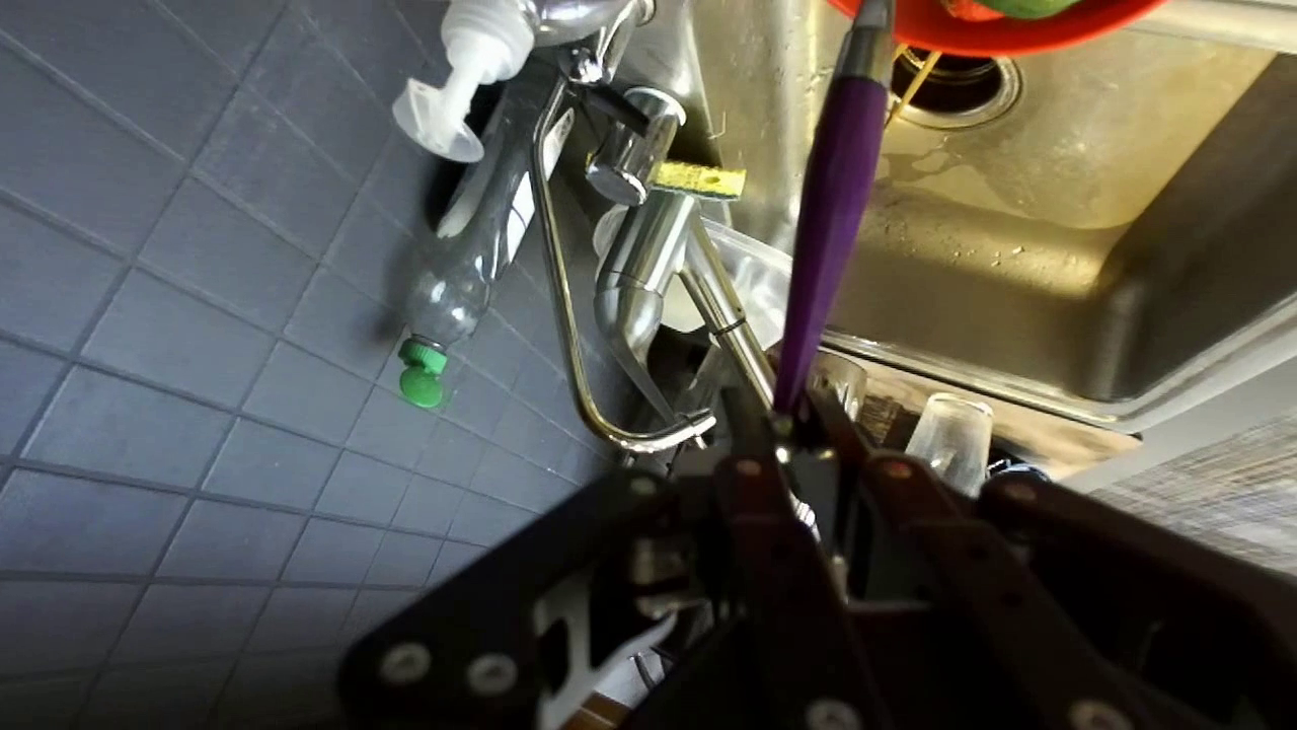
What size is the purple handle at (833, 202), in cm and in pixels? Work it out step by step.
Physical size ≈ 6.6 cm
Edge pixels: (790, 410), (860, 78)
Size in pixels = √((860 − 790)² + (410 − 78)²) = 339 px
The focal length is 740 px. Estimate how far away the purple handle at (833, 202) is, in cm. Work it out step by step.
Depth = focal length × physical size / size in pixels = 740 × 6.6 / 339 = 14.4 cm
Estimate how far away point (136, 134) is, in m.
0.325
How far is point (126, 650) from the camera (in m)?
0.391
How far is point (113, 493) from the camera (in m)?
0.359
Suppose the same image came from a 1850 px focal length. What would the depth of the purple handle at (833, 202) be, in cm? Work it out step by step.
Depth = focal length × physical size / size in pixels = 1850 × 6.6 / 339 = 36.0 cm
